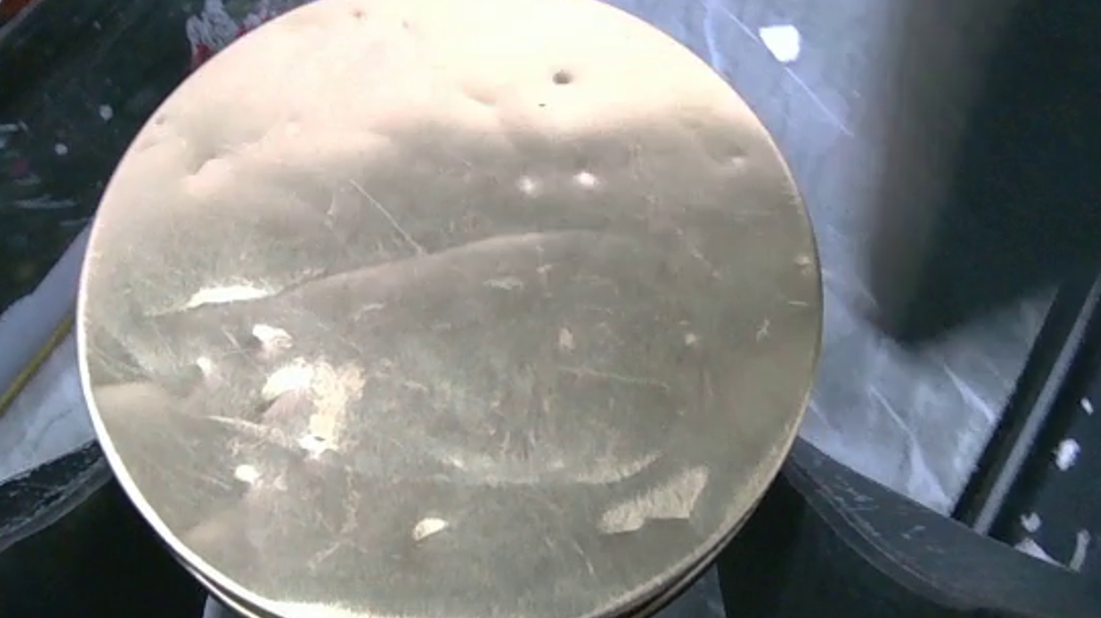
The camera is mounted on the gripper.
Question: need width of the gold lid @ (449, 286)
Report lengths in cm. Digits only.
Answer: 7.9

